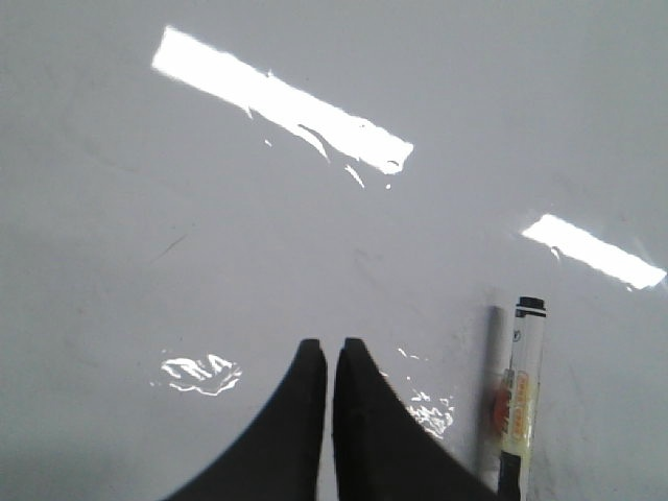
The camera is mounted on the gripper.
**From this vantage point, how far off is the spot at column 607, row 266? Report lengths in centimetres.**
35.8 centimetres

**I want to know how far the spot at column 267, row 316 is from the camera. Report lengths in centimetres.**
23.7 centimetres

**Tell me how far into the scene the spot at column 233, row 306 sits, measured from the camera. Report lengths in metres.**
0.230 metres

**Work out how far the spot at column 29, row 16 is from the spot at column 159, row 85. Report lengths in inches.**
2.1 inches

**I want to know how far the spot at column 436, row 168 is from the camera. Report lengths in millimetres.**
291 millimetres

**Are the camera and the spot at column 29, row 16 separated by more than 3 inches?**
yes

